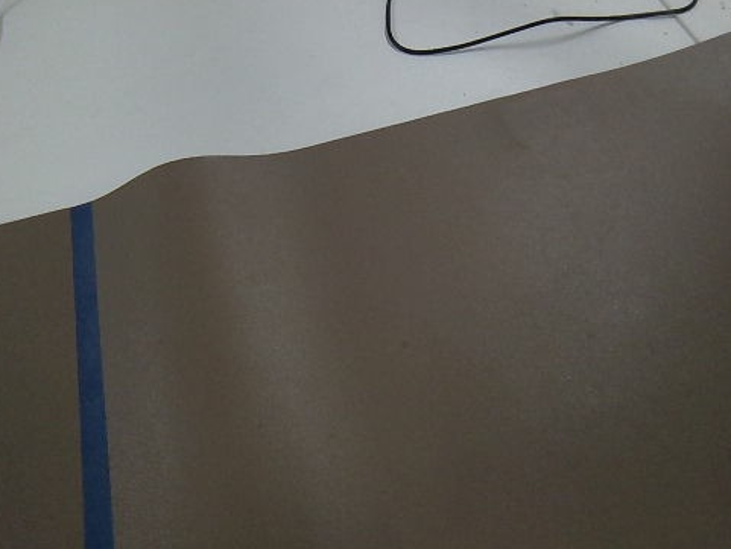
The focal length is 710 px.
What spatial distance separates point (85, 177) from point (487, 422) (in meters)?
0.357

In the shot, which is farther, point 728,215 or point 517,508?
point 728,215

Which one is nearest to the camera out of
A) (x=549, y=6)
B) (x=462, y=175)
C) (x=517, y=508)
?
(x=517, y=508)

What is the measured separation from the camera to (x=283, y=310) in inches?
11.26

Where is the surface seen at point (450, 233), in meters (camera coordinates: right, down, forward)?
(0.036, -0.018, 0.302)

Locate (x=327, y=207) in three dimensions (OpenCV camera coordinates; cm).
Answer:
(-1.7, -3.0, 31.6)

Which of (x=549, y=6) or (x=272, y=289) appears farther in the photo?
(x=549, y=6)

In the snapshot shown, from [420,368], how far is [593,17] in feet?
1.277

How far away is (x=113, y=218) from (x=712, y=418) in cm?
25.9

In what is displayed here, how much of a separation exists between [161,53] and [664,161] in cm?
40.1

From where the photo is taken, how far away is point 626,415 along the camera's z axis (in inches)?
9.77

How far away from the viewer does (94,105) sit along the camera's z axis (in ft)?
1.745

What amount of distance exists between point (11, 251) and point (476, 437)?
21.8 centimetres

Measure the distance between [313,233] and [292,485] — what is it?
0.111 m

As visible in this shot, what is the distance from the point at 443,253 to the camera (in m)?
0.296

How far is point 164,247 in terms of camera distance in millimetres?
310

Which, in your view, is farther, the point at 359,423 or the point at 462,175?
the point at 462,175

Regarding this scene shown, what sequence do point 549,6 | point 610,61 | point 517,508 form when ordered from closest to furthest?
point 517,508 → point 610,61 → point 549,6

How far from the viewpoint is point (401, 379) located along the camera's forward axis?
0.867 ft

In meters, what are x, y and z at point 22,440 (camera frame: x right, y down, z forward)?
(-0.128, 0.062, 0.264)

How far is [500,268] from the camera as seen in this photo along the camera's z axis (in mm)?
289

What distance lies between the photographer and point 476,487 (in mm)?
239

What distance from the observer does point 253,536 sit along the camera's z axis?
0.236 meters
